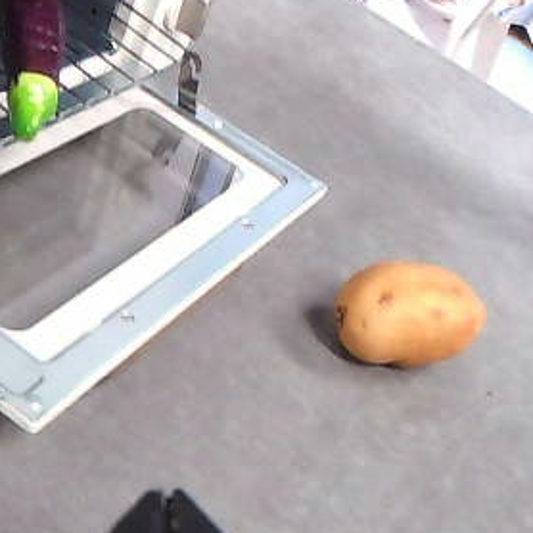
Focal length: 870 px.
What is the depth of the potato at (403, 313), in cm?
51.6
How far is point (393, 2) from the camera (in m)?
1.984
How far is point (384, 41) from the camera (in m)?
0.859
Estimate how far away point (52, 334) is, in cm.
40.6
